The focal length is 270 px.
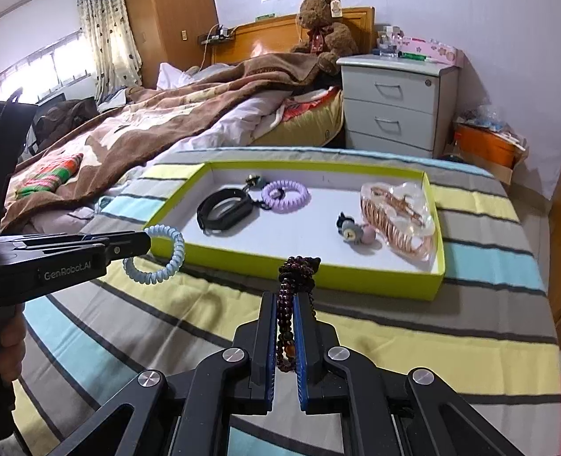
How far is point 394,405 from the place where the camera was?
59 mm

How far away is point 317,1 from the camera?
0.909 metres

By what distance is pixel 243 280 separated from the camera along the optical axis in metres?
0.230

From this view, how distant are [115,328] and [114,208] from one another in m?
0.234

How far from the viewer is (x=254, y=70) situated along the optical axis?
1.089m

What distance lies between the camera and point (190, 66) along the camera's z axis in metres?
1.869

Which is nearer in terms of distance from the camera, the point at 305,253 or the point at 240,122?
the point at 305,253

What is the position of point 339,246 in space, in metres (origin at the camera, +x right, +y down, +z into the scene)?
(0.054, 0.017, 0.244)

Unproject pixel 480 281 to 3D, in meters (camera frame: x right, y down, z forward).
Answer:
(0.174, 0.046, 0.187)

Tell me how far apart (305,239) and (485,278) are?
0.175m

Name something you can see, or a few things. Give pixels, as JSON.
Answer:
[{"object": "beads", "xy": [294, 290]}]

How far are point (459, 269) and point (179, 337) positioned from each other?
0.803 ft

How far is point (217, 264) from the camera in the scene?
23.5 centimetres

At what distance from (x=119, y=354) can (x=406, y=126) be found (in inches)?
40.29

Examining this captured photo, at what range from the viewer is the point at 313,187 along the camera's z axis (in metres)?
0.327

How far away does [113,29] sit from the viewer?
5.655 feet

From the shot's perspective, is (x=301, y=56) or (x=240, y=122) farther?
(x=301, y=56)

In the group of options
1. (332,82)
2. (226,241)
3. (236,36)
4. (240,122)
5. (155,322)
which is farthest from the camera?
(236,36)
